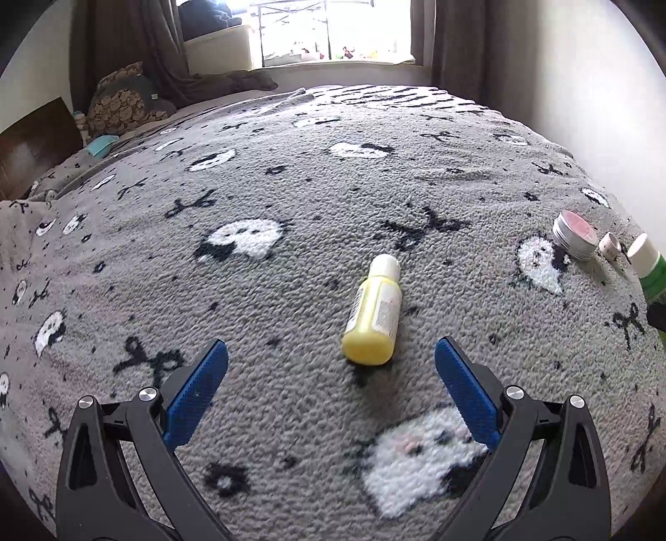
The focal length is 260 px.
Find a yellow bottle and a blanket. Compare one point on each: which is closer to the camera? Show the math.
Yellow bottle: pixel (372, 313), depth ≈ 14.7 cm
Blanket: pixel (291, 199), depth ≈ 28.2 cm
Compare the depths: 14.7 < 28.2
Closer: yellow bottle
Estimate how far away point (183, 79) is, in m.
0.912
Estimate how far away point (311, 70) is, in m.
1.101
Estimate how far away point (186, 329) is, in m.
0.177
